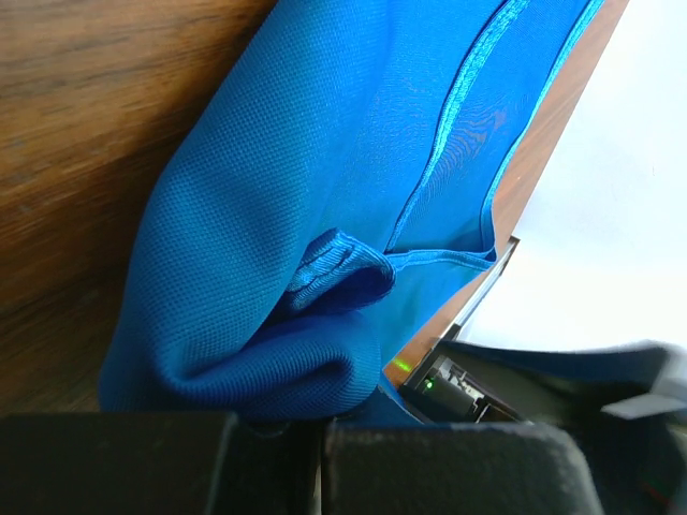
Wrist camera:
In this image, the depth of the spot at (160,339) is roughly 2.4 inches.
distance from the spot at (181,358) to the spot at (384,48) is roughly 2.8 inches
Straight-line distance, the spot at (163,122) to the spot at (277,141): 0.7 inches.
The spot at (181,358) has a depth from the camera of 2.5 inches.
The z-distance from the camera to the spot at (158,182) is 2.5 inches.
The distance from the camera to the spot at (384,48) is 3.3 inches.
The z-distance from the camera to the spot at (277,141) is 2.6 inches.
